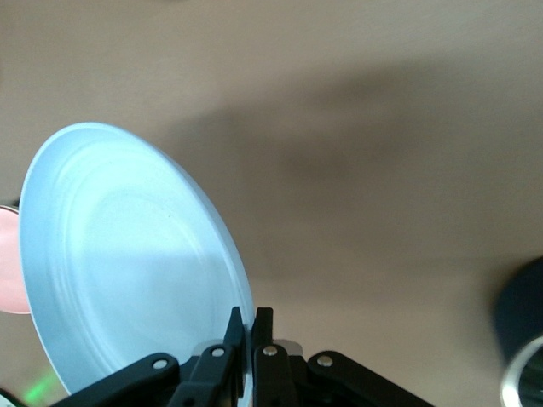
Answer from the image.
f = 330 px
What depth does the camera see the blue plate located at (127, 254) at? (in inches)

8.1 inches

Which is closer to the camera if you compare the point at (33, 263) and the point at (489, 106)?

the point at (33, 263)

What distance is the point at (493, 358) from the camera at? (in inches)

13.9 inches

